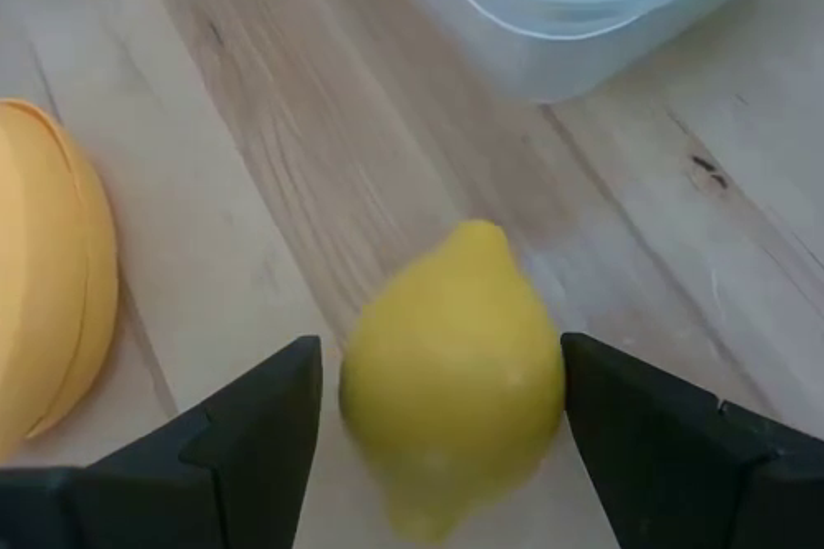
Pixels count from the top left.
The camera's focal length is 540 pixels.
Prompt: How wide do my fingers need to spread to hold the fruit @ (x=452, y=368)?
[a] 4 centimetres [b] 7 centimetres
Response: [a]

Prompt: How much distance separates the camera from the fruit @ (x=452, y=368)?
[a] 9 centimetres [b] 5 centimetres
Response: [a]

